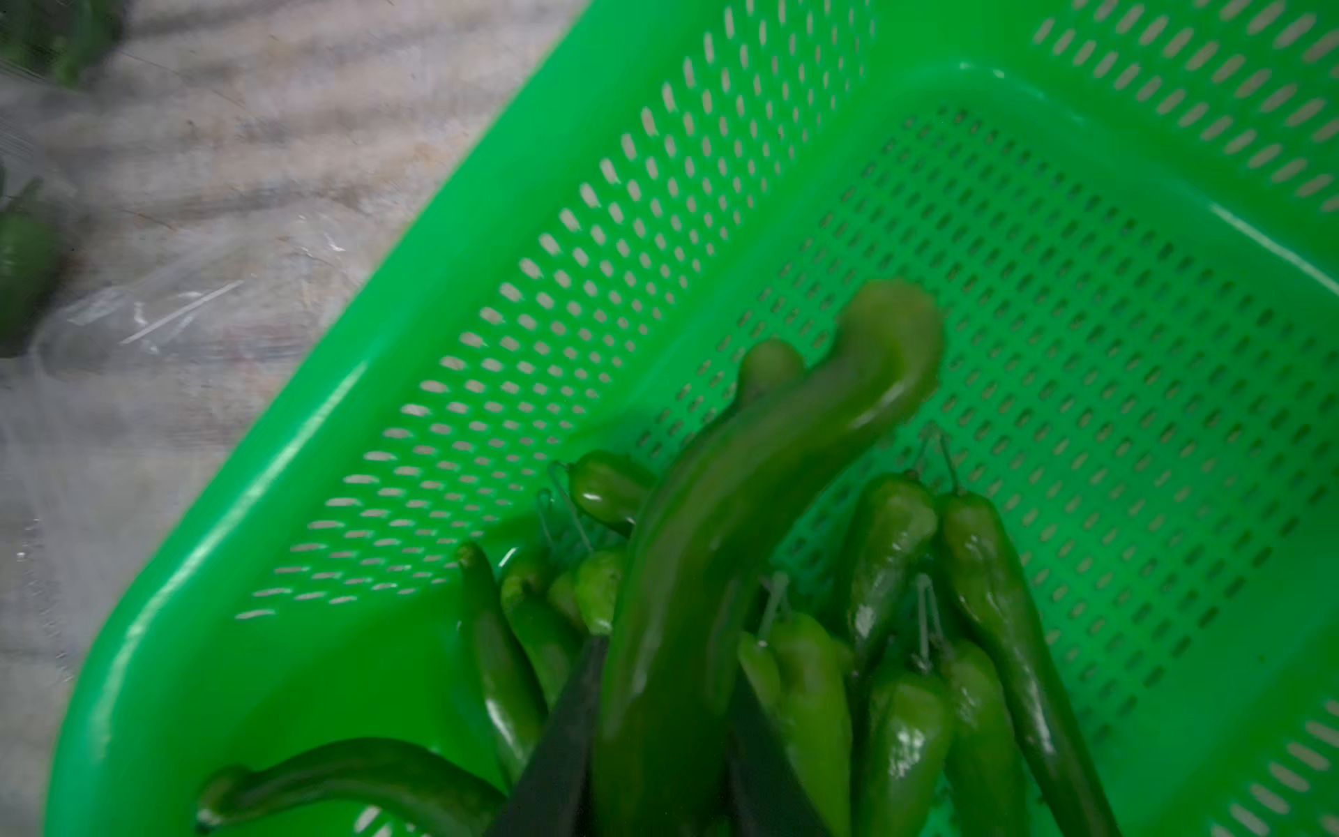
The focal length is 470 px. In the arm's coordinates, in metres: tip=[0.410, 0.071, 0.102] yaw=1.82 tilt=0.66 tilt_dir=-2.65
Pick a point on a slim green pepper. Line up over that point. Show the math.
Slim green pepper: pixel (513, 702)
Going straight down, the gripper lands at: (656, 668)
Offset right in the picture ≈ -0.051 m
Offset up in the picture ≈ -0.025 m
Picture right, in the arm's axes = (cos(yaw), sin(yaw)) = (cos(1.82), sin(1.82)) = (-0.247, 0.969)
Picture up, in the arm's axes = (-sin(yaw), cos(yaw)) = (-0.969, -0.247)
Move = offset right * picture right + offset up * picture up = -0.051 * (-0.247, 0.969) + (-0.025) * (-0.969, -0.247) = (0.037, -0.043) m
Target = tip + move = (0.410, 0.071) + (0.037, -0.043) = (0.447, 0.028) m
Length of the move = sqrt(0.037^2 + (-0.043)^2) = 0.057 m
Lined up to begin with (within 0.02 m)? 0.057 >= 0.02, so no
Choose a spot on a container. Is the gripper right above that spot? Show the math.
Container: pixel (1081, 161)
Going straight down, the gripper lands at: (656, 668)
Offset right in the picture ≈ 0.137 m
Offset up in the picture ≈ 0.142 m
Picture right, in the arm's axes = (cos(yaw), sin(yaw)) = (cos(1.82), sin(1.82)) = (-0.247, 0.969)
Picture up, in the arm's axes = (-sin(yaw), cos(yaw)) = (-0.969, -0.247)
Move = offset right * picture right + offset up * picture up = 0.137 * (-0.247, 0.969) + 0.142 * (-0.969, -0.247) = (-0.171, 0.098) m
Target = tip + move = (0.410, 0.071) + (-0.171, 0.098) = (0.239, 0.169) m
Length of the move = sqrt((-0.171)^2 + 0.098^2) = 0.197 m
Lined up (within 0.02 m)? 0.197 >= 0.02, so no
